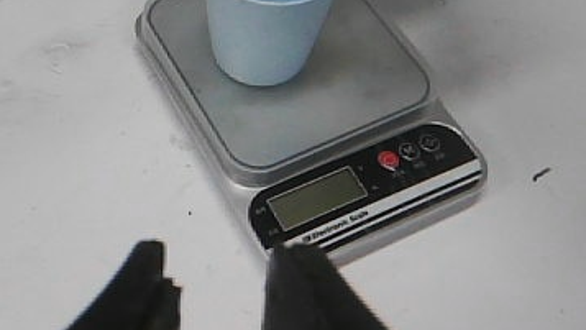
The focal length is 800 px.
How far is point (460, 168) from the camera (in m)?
0.458
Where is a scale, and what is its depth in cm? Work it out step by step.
Position in the image: (345, 158)
Endpoints: (207, 158), (409, 45)
Size in the image = √((409 − 207)² + (158 − 45)²) = 231 px
Real size ≈ 14.3 cm
Distance = focal length × real size / size in the image = 800 × 14.3 / 231 = 49.5 cm
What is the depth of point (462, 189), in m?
0.453
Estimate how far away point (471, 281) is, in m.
0.439
